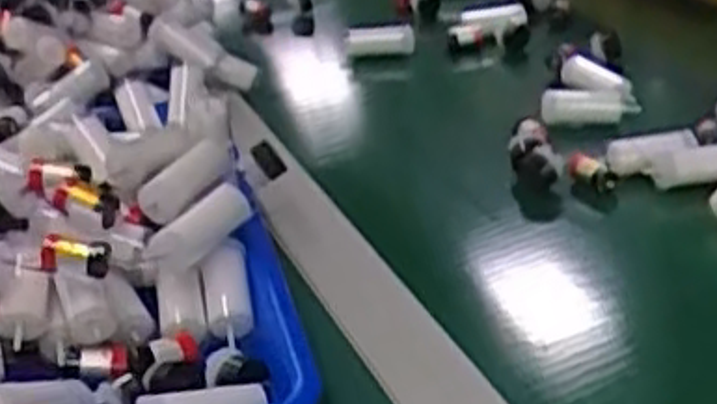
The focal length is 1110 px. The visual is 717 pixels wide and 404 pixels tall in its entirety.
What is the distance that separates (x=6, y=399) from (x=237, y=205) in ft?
0.504

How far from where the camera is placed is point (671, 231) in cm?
62.7

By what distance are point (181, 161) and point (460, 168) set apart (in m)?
0.557

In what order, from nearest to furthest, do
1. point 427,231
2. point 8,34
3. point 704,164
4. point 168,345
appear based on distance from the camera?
1. point 168,345
2. point 704,164
3. point 8,34
4. point 427,231

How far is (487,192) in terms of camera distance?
43.37 inches

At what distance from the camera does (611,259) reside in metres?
0.640

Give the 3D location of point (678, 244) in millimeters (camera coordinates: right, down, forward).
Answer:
(180, 24, 620)

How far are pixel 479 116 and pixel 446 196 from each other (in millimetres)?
168

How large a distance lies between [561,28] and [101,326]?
54.3 cm

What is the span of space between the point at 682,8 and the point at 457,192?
0.896 ft

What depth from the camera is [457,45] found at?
2.785 ft

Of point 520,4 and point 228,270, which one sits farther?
point 520,4

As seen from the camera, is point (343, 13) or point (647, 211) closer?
point (647, 211)

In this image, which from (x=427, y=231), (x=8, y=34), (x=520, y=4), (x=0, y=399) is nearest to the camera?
(x=0, y=399)

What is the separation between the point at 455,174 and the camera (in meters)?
1.066

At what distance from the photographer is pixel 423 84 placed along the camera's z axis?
901 millimetres

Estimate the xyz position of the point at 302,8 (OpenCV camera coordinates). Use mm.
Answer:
(-48, -167, 966)

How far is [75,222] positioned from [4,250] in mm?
34

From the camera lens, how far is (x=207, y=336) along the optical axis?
0.481 meters

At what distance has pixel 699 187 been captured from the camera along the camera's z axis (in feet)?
2.029

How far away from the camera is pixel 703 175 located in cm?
61.3

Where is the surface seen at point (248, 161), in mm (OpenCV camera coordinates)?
(-58, -22, 591)

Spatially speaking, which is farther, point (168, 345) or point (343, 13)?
point (343, 13)
